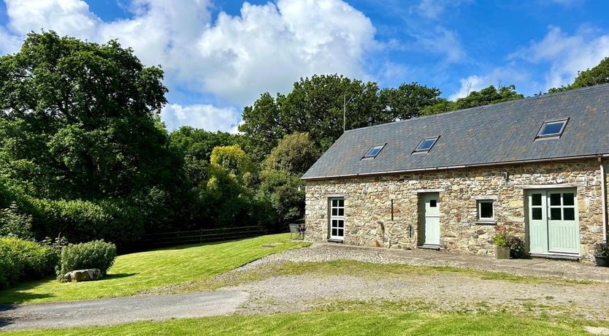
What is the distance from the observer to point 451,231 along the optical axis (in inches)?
582

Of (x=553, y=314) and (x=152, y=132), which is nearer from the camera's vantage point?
(x=553, y=314)

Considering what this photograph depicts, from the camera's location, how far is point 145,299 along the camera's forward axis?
10.2 meters

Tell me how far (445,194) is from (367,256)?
3.68 metres

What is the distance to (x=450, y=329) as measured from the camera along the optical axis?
562 cm

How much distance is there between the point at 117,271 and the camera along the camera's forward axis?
15.9 meters

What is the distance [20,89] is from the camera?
23516 mm

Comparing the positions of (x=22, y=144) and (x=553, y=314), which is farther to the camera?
(x=22, y=144)

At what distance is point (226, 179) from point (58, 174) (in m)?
13.5

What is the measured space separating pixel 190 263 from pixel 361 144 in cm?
999

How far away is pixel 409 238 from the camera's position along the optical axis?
16.0 m

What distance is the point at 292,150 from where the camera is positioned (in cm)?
3838

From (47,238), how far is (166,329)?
13954 mm

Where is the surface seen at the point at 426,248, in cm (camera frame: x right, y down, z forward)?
(460, 304, 1552)

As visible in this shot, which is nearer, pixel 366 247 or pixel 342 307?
pixel 342 307

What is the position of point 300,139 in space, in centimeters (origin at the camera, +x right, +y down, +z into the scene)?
(-38, -265, 3894)

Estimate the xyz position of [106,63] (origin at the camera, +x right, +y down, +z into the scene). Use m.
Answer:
(-11.62, -6.12, 24.27)

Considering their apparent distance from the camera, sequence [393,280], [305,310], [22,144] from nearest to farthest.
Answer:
1. [305,310]
2. [393,280]
3. [22,144]

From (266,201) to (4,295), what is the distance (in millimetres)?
19962

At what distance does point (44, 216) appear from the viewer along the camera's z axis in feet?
65.2

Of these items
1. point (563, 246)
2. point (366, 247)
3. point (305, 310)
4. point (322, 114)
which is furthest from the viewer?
point (322, 114)

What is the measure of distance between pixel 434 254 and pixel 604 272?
16.5 ft

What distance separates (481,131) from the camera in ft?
51.9
